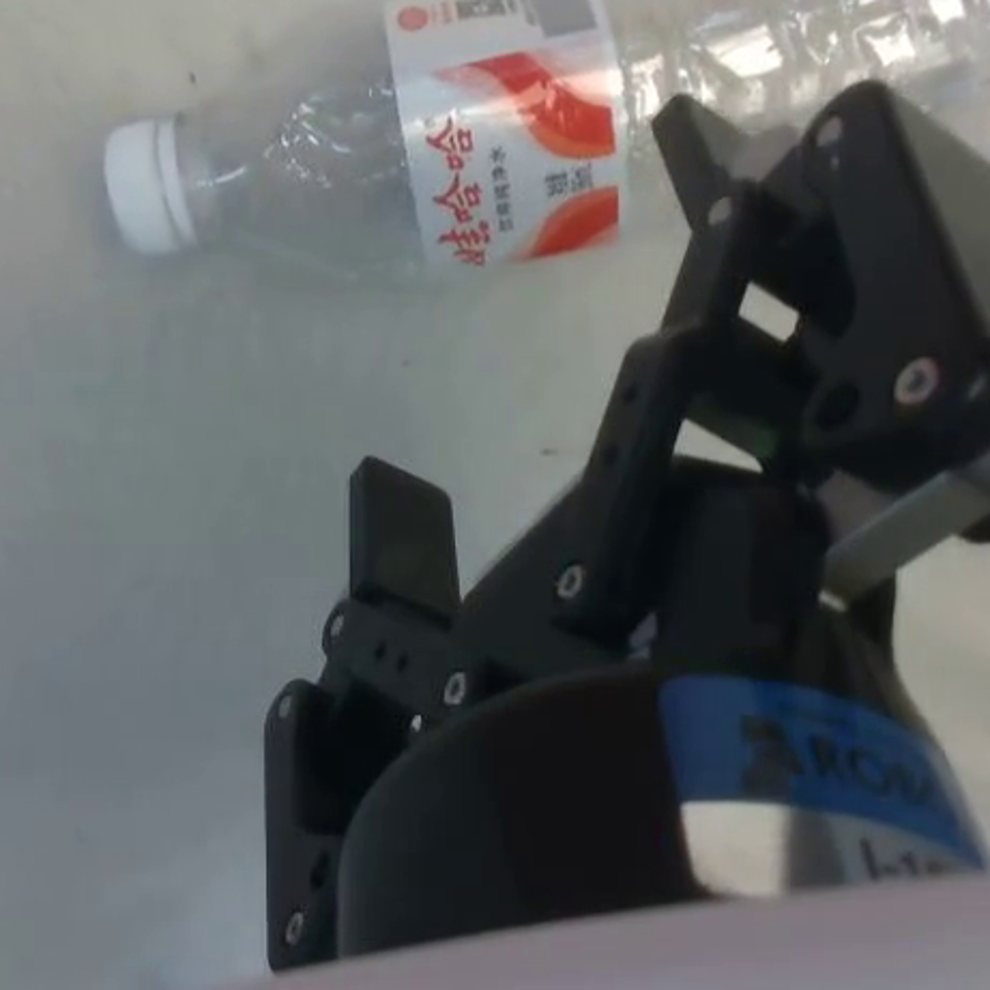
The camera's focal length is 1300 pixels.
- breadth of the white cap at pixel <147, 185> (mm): 18
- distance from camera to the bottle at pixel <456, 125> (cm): 28.6
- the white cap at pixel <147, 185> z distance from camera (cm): 31.0
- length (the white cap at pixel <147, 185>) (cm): 3.1
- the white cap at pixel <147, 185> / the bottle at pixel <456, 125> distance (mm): 76
